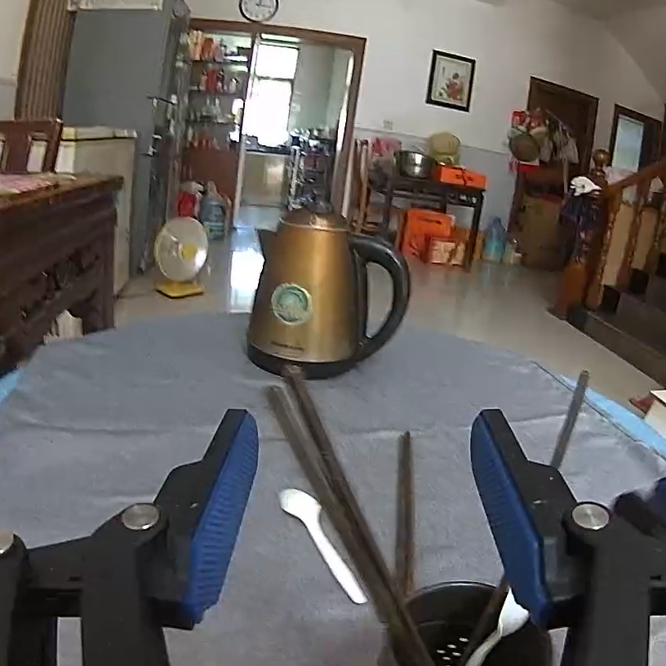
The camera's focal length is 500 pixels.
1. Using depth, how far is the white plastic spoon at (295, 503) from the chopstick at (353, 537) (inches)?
2.5 inches
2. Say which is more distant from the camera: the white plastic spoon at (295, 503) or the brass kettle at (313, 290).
the brass kettle
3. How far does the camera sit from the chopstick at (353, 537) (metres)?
0.378 metres
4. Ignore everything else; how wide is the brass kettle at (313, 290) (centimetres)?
19.9 centimetres
